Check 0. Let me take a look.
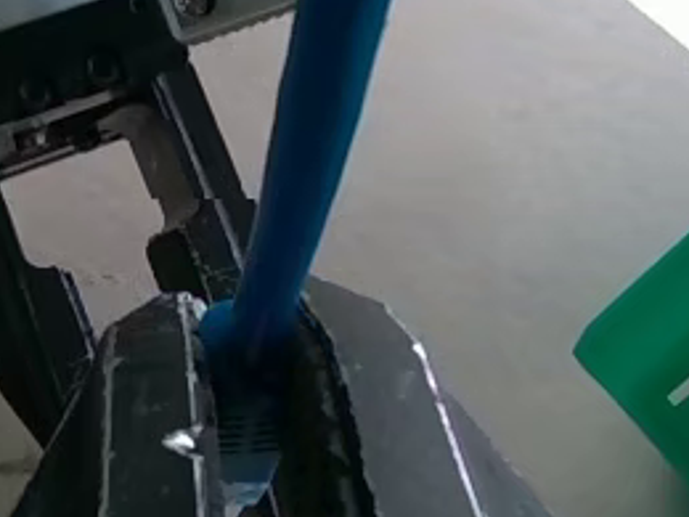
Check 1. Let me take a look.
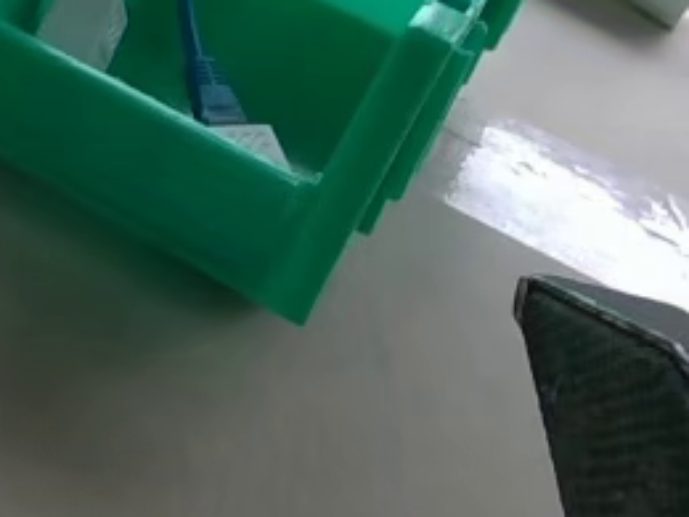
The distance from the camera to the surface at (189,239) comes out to 23 cm.
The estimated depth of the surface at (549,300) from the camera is 10 cm.
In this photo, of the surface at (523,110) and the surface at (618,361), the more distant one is the surface at (523,110).
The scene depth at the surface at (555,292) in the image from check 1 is 10 cm.
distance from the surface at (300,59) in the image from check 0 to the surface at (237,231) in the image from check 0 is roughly 11 cm
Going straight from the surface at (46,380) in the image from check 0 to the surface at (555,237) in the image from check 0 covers 11 cm.
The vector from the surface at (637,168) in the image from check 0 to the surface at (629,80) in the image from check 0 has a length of 3 cm.
